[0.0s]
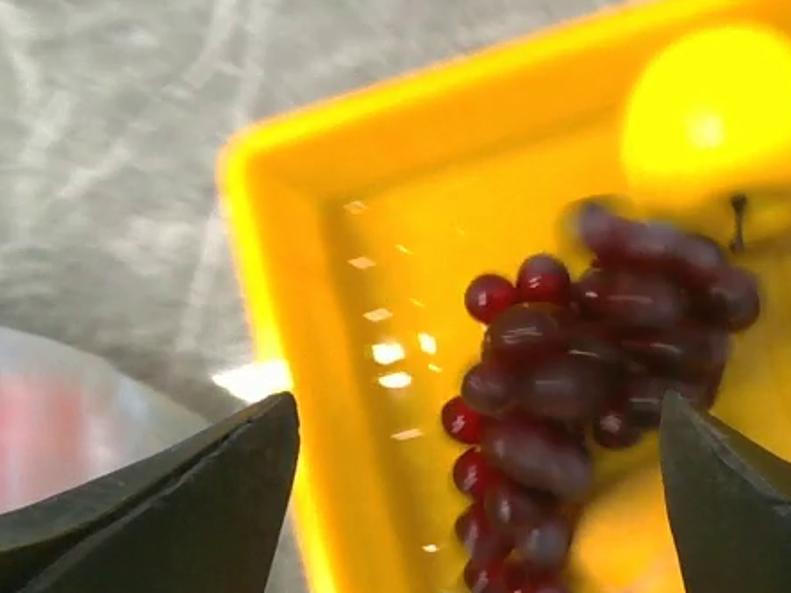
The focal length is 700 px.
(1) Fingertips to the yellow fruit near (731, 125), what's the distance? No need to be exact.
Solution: about 0.15m
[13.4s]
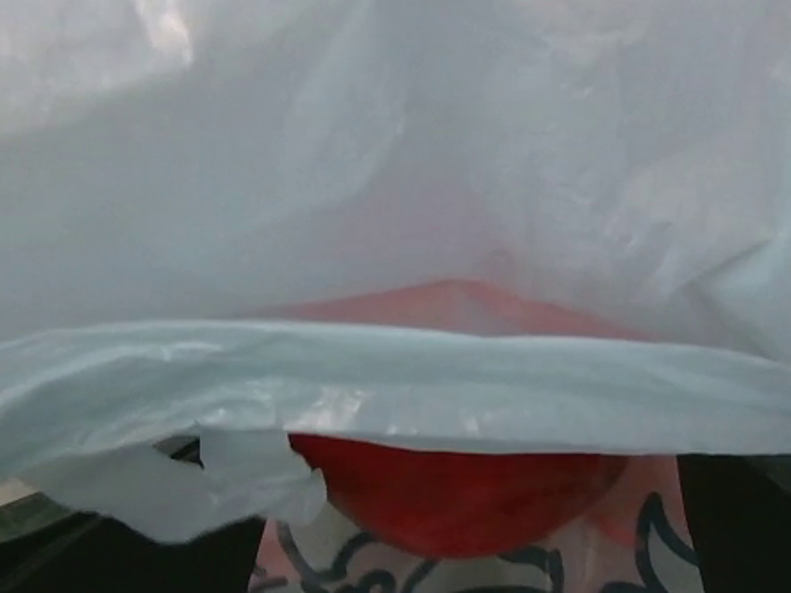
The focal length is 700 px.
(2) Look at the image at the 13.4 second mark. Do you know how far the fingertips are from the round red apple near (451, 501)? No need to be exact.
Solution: about 0.03m
